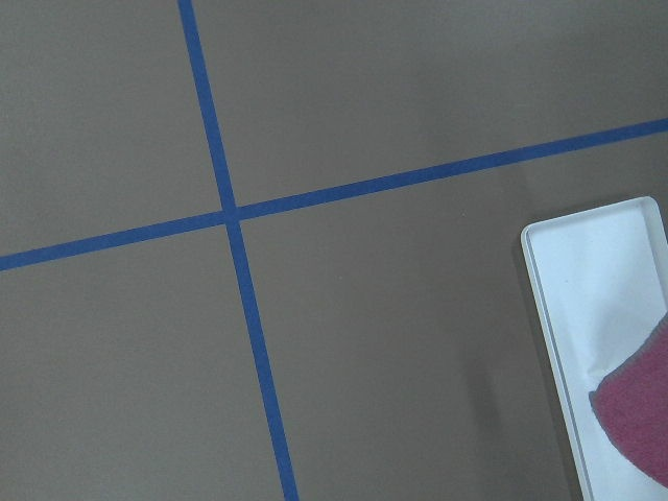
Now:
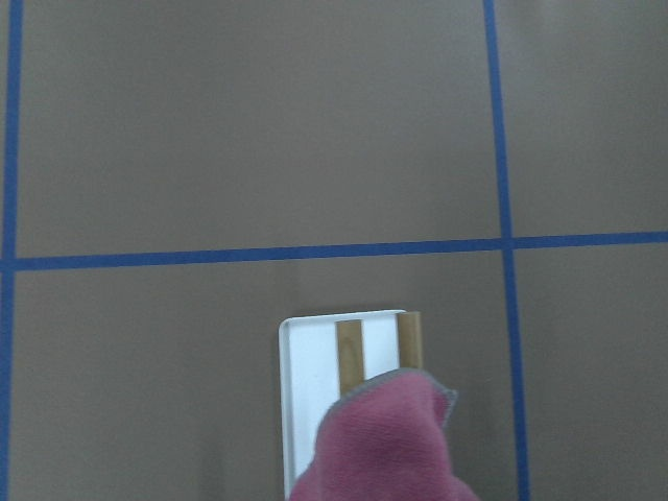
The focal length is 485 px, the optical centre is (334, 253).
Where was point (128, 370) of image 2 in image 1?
[375, 303]
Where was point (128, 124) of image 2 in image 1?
[320, 45]
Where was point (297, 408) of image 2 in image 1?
[554, 317]
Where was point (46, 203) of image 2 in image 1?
[254, 144]
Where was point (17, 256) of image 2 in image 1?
[237, 204]
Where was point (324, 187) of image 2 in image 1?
[536, 78]
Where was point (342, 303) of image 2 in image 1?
[579, 200]
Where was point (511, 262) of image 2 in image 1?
out of view
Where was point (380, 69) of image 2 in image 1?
out of view
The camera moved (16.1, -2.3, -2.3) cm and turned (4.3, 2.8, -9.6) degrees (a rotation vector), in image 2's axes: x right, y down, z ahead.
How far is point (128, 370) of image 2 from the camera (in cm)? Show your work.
Match in image 1: (375, 303)
Lens distortion: small
Corrected for the turn = (375, 303) rotated by (-4.3, -2.8, 9.6) degrees = (340, 344)
Parallax in x = 340 − 128 = 212 px
Pixels from centre = 340 − 334 = 6 px
Depth = (focal length × move right − pixels from centre × move ahead) ÷ parallax = (485 × 16.1 − 6 × (-2.3)) ÷ 212 = (7808.5 − (-13.8)) ÷ 212 = 7822.3 ÷ 212 = 36.9 cm
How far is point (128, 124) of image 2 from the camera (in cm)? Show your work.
Match in image 1: (320, 45)
Lens distortion: small
Corrected for the turn = (320, 45) rotated by (-4.3, -2.8, 9.6) degrees = (328, 85)
Parallax in x = 328 − 128 = 200 px
Pixels from centre = 328 − 334 = -6 px
Depth = (focal length × move right − pixels from centre × move ahead) ÷ parallax = (485 × 16.1 − (-6) × (-2.3)) ÷ 200 = (7808.5 − 13.8) ÷ 200 = 7794.7 ÷ 200 = 39.0 cm
